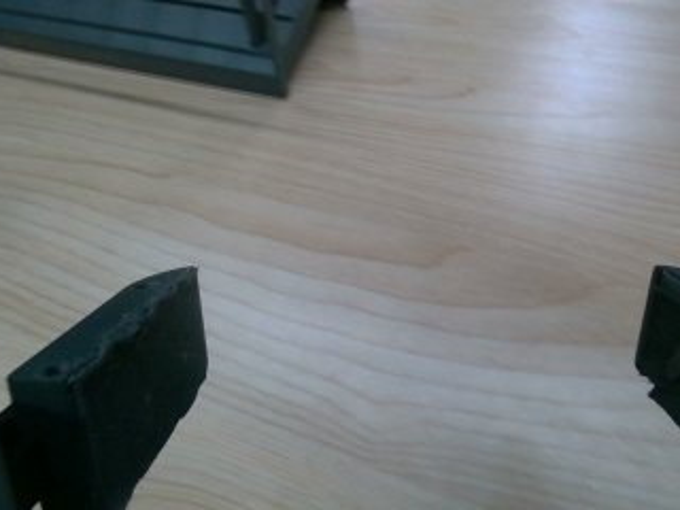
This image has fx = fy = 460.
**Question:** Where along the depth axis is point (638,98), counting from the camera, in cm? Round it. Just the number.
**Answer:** 21

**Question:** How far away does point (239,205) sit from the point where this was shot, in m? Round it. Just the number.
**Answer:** 0.20

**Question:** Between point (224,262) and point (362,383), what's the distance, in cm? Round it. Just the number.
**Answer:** 7

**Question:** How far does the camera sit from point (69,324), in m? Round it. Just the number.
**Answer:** 0.18

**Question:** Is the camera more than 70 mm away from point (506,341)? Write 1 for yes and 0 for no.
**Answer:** 1

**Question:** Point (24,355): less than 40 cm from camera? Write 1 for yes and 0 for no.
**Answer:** 1

